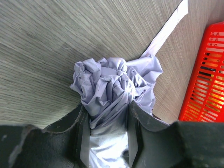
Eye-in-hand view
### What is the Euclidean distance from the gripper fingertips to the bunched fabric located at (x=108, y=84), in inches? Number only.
1.3

